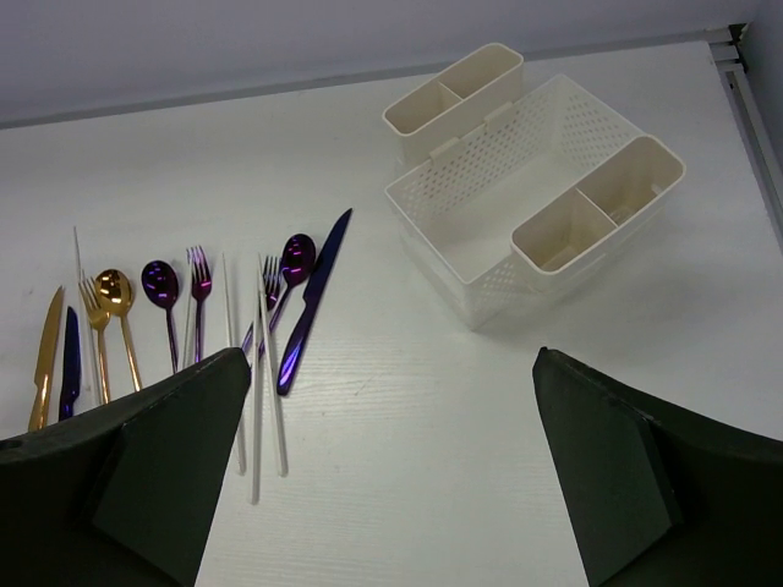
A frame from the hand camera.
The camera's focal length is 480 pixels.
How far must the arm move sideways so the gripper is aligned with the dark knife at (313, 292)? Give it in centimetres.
7.8cm left
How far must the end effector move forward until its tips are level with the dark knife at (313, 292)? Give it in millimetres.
approximately 245mm
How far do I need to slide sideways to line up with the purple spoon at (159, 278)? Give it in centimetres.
25.0cm left
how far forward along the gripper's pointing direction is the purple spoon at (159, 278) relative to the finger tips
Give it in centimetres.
approximately 27.0cm
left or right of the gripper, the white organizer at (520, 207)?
right
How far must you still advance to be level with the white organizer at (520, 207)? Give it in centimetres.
approximately 31.0cm
